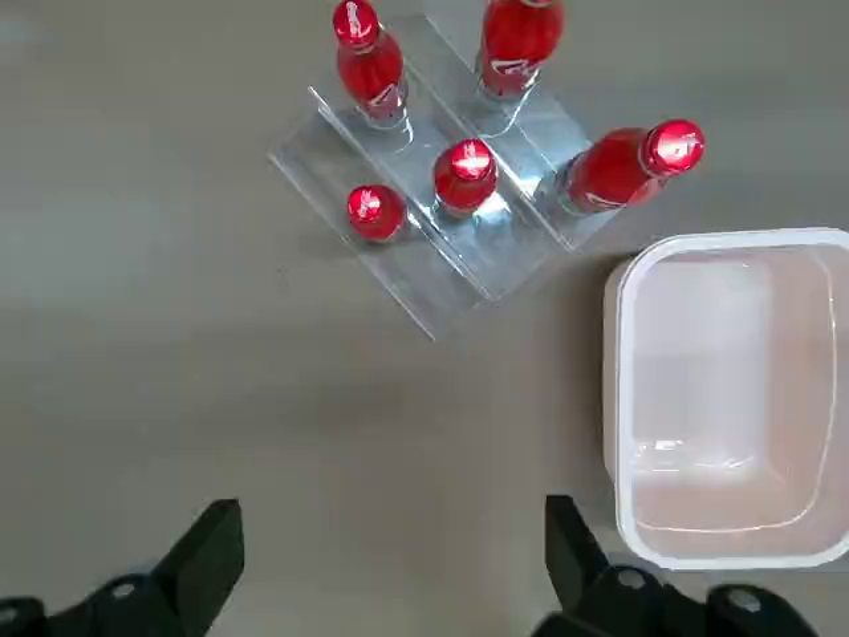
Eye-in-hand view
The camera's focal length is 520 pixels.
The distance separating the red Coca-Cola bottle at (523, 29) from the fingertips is 29 centimetres.
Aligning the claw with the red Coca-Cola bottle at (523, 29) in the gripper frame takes 7 centimetres to the right and 21 centimetres up.
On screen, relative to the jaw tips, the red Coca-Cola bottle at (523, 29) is higher.
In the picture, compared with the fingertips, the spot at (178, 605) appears lower.
